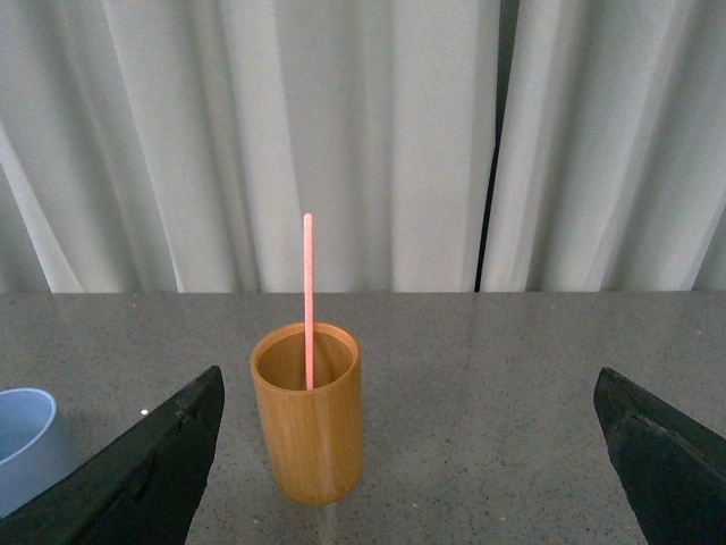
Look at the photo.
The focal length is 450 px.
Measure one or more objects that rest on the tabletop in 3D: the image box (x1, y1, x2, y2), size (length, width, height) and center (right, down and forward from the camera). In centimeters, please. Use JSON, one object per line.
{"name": "orange cup", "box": [251, 322, 363, 505], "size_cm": [7.8, 7.5, 12.8], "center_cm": [-4.1, 11.8, 36.2]}

